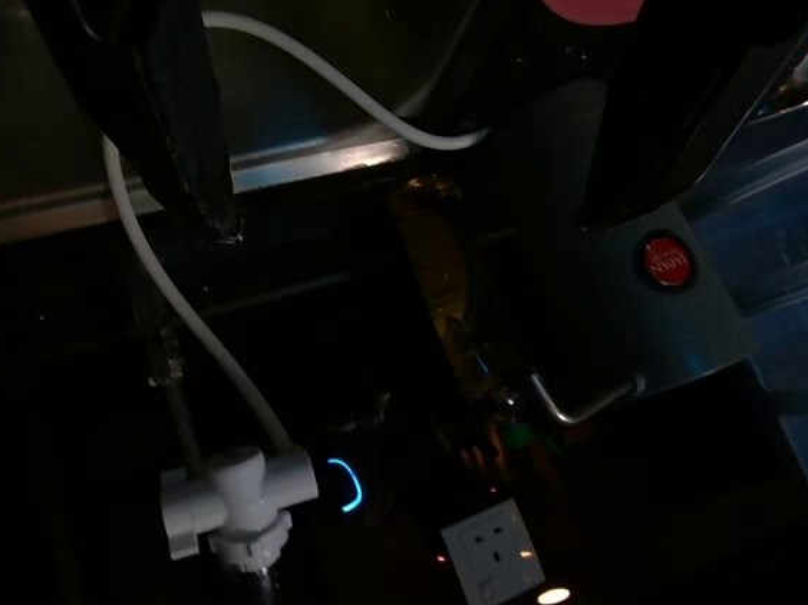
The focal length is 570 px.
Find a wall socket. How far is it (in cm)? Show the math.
Pixel: (491, 548)
Opposite edges: (474, 514), (510, 599)
Size in pixels = √((510 - 474)² + (599 - 514)²) = 92 px
Real size ≈ 8.1 cm
Depth = focal length · real size / size in pixels = 570 · 8.1 / 92 = 50.2 cm
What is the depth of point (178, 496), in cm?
29.9
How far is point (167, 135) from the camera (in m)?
0.075
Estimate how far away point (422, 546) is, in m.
0.523
